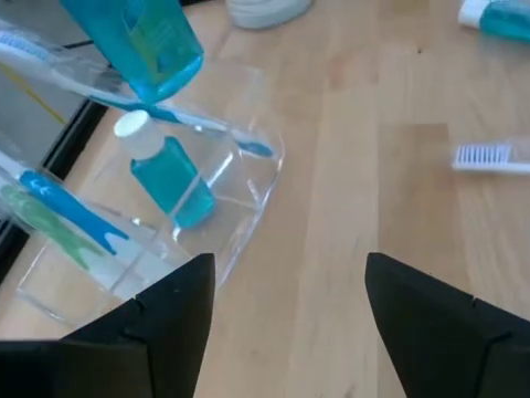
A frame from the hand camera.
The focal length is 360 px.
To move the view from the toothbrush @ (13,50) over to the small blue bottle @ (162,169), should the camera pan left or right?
right
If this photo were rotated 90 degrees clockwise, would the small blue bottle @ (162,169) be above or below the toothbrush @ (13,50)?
below
